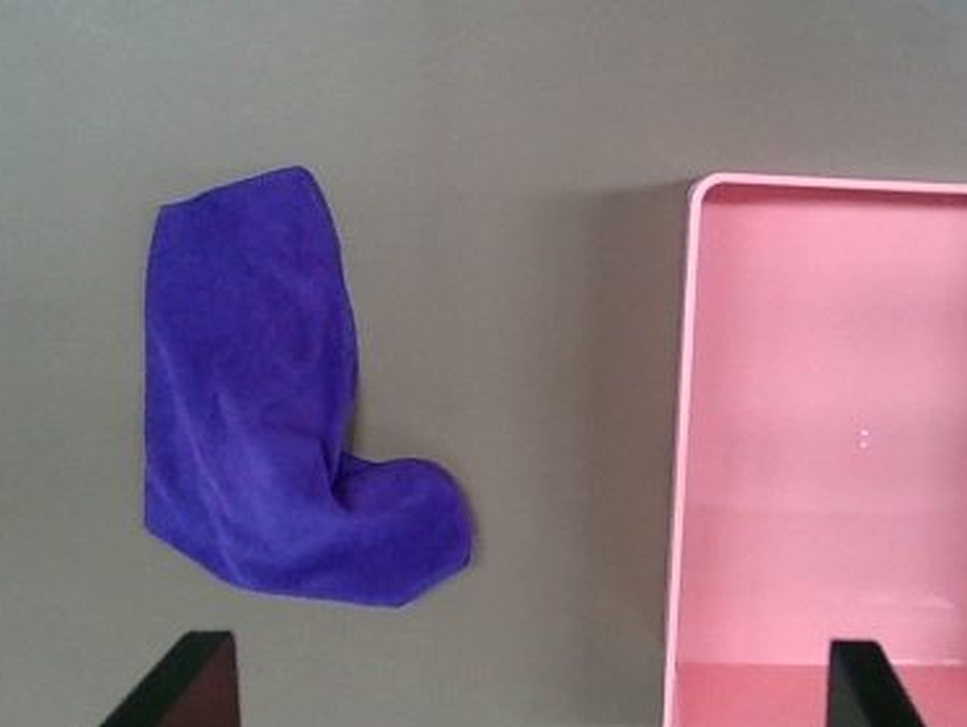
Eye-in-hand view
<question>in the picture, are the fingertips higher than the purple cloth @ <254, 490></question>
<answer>no</answer>
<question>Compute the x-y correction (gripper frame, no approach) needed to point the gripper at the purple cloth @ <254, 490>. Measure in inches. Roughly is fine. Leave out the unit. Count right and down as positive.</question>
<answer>[-7, 4]</answer>
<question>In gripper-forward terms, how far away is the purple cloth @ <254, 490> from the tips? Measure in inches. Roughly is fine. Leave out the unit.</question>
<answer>15</answer>
